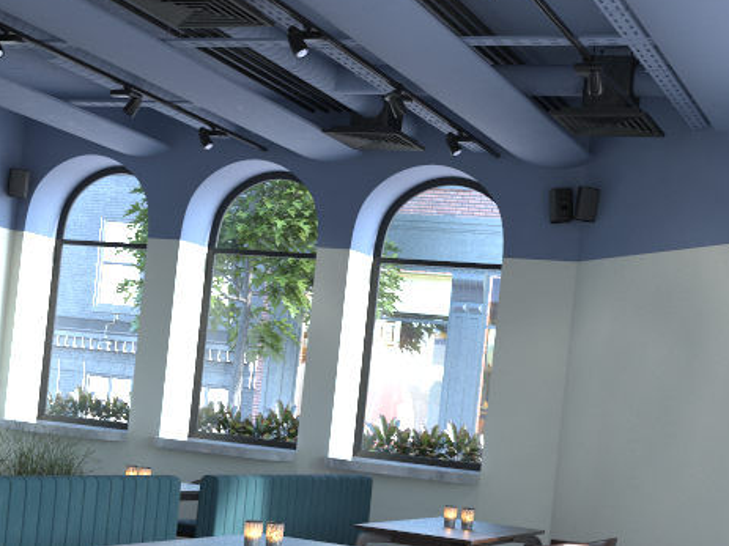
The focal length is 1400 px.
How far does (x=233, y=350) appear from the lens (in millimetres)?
12217

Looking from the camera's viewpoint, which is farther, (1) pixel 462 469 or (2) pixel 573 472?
(1) pixel 462 469

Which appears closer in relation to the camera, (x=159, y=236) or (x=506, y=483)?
(x=506, y=483)

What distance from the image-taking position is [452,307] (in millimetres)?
11474

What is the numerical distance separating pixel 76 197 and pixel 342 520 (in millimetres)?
5182

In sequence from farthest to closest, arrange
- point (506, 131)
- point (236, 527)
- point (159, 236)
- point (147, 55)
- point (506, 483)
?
1. point (159, 236)
2. point (506, 483)
3. point (506, 131)
4. point (147, 55)
5. point (236, 527)

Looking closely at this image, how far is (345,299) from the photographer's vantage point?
11.3 metres

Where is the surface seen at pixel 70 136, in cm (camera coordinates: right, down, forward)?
(-260, -120, 1257)

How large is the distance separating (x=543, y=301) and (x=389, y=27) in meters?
3.78

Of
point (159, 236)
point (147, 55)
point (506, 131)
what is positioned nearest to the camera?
point (147, 55)

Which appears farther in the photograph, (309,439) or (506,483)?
(309,439)

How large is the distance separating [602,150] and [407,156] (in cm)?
163

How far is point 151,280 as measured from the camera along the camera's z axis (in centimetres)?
1205

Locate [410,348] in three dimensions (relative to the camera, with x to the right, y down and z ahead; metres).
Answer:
(0.38, 0.63, 11.57)

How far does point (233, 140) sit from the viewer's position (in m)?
11.9

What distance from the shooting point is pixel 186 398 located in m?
12.2

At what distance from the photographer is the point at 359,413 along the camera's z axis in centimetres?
1165

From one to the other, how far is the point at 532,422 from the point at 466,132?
2.24 meters

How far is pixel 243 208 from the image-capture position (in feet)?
40.6

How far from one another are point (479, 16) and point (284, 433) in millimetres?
4496

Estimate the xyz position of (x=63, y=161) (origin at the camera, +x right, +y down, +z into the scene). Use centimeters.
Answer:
(-266, -98, 1257)

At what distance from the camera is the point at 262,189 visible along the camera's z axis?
485 inches

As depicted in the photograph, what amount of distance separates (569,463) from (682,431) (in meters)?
1.43
